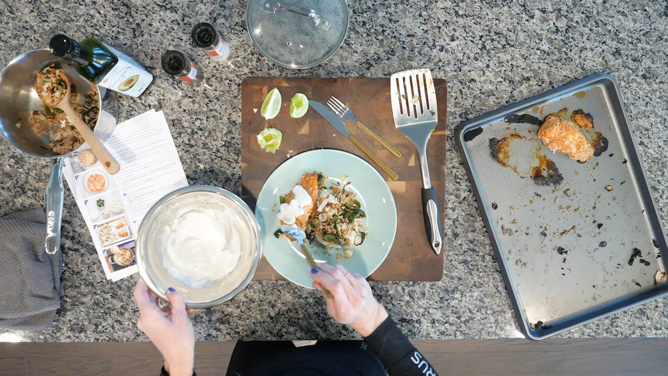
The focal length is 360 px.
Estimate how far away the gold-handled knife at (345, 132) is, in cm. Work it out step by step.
Opposite edges: (311, 100), (398, 177)
Physical size parallel to the image plane ≈ 31.6 cm
Size in the image = √((398 - 311)² + (177 - 100)²) = 116 px
Depth = focal length × physical size / size in the image = 360 × 31.6 / 116 = 98.1 cm
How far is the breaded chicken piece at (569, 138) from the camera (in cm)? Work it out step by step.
Opposite edges: (540, 127), (594, 151)
Physical size parallel to the image plane ≈ 16.3 cm
Size in the image = √((594 - 540)² + (151 - 127)²) = 59 px
Depth = focal length × physical size / size in the image = 360 × 16.3 / 59 = 99.5 cm
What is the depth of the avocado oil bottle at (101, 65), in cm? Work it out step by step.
Opposite edges: (51, 38), (146, 87)
Physical size parallel to the image plane ≈ 25.8 cm
Size in the image = √((146 - 51)² + (87 - 38)²) = 107 px
Depth = focal length × physical size / size in the image = 360 × 25.8 / 107 = 86.8 cm
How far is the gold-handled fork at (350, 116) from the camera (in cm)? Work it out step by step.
Opposite edges: (328, 99), (398, 157)
Physical size parallel to the image plane ≈ 24.9 cm
Size in the image = √((398 - 328)² + (157 - 99)²) = 91 px
Depth = focal length × physical size / size in the image = 360 × 24.9 / 91 = 98.5 cm
